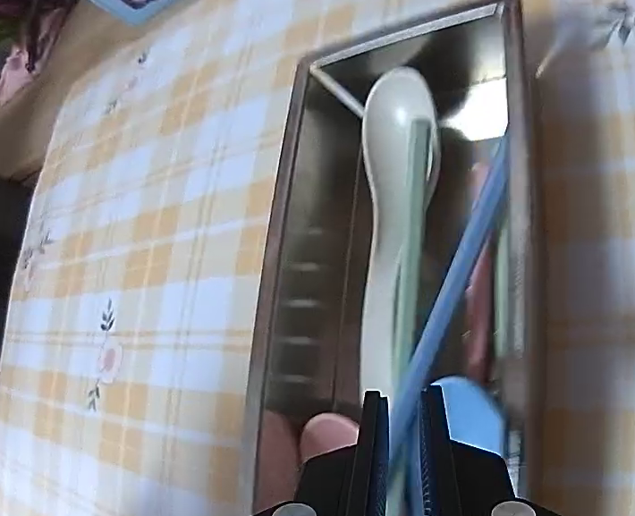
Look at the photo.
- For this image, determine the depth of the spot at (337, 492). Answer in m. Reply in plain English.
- The depth of the spot at (337, 492) is 0.088 m.
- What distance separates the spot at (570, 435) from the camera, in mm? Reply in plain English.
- In camera coordinates, the spot at (570, 435) has a depth of 151 mm.
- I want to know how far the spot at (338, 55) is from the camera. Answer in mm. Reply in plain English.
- The spot at (338, 55) is at a depth of 214 mm.
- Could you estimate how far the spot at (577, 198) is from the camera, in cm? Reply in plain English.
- The camera sees the spot at (577, 198) at a depth of 17.3 cm.
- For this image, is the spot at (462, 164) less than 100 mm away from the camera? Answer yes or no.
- no
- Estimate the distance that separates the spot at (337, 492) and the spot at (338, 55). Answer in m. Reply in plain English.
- The segment joining the spot at (337, 492) and the spot at (338, 55) has a length of 0.175 m.
